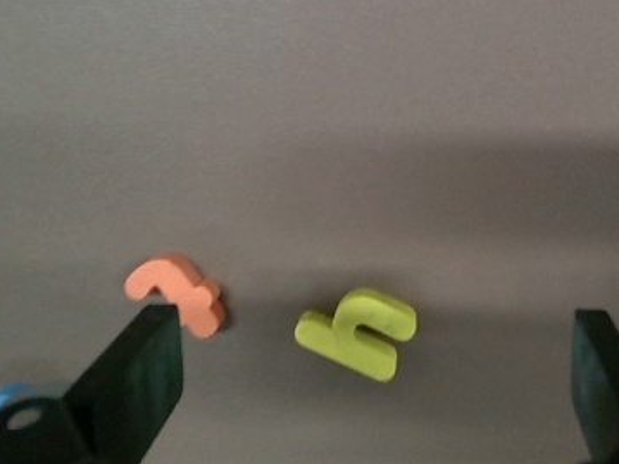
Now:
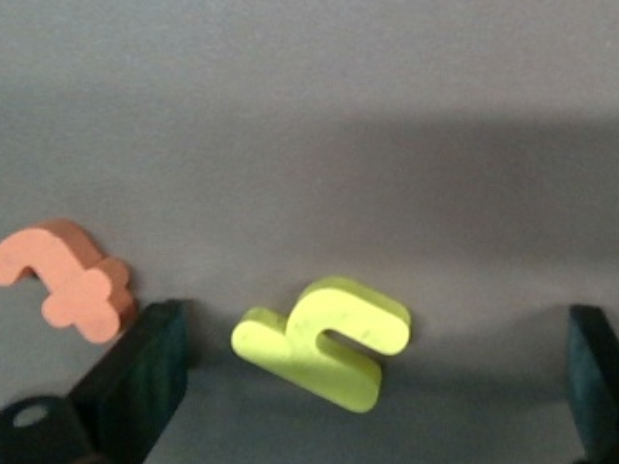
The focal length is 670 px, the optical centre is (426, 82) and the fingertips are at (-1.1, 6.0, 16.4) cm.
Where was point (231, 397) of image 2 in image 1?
[295, 374]
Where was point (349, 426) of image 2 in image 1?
[378, 391]
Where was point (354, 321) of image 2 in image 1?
[378, 318]
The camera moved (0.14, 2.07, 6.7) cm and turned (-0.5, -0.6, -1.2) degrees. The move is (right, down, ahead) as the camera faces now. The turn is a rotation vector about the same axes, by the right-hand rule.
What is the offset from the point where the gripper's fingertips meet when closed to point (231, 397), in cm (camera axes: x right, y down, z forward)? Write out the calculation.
Same point in image 1: (295, 374)
Lens distortion: small
Without the rotation = (295, 374) rotated by (0.5, 0.6, 1.2) degrees = (297, 364)
Disparity in x = 297 - 231 = 66 px
Pixels from centre = 297 - 426 = -129 px
Depth = (focal length * move right - pixels from centre * move ahead) / disparity = (670 * 0.14 - (-129) * 6.7) / 66 = (93.8 - (-864.3)) / 66 = 958.1 / 66 = 14.5 cm
Right of the camera = (x - centre x) * depth / focal length = (231 - 426) * 14.5 / 670 = -4.2 cm
Down from the camera = (y - centre y) * depth / focal length = (397 - 82) * 14.5 / 670 = 6.8 cm
Offset = (right, down, depth) - fingertips = (-4.2, 6.8, 14.5) - (-1.1, 6.0, 16.4) = (-3.1, 0.8, -1.9) cm
Would closing now pinch that exact spot? maybe
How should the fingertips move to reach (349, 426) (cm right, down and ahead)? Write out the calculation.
Same point in image 1: (378, 391)
Lens distortion: small
Without the rotation = (378, 391) rotated by (0.5, 0.6, 1.2) degrees = (379, 383)
Disparity in y = 383 - 426 = -43 px
Pixels from centre = 383 - 82 = 301 px
Depth = (focal length * move down - pixels from centre * move ahead) / disparity = (670 * 2.07 - 301 * 6.7) / (-43) = (1386.9 - 2016.7) / (-43) = -629.8 / (-43) = 14.6 cm
Right of the camera = (x - centre x) * depth / focal length = (349 - 426) * 14.6 / 670 = -1.7 cm
Down from the camera = (y - centre y) * depth / focal length = (426 - 82) * 14.6 / 670 = 7.5 cm
Offset = (right, down, depth) - fingertips = (-1.7, 7.5, 14.6) - (-1.1, 6.0, 16.4) = (-0.6, 1.5, -1.8) cm
Would closing now pinch that exact spot? maybe
